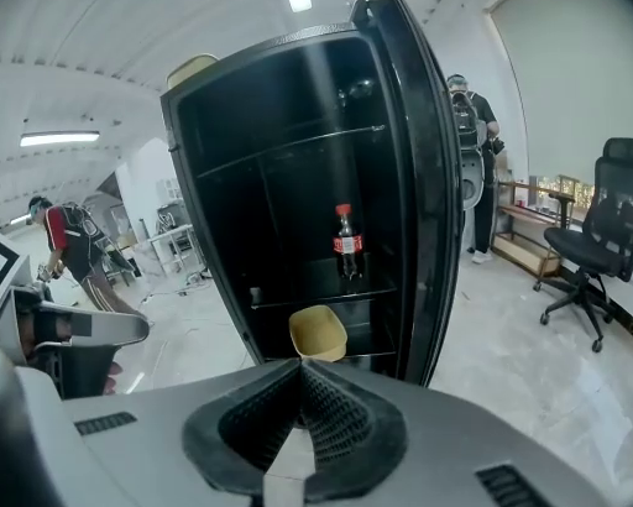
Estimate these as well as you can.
container (x, y) ... column 318, row 334
point column 435, row 278 z distance from camera (cm) ... 23.5
range to point column 327, row 348 (cm) ... 37.2
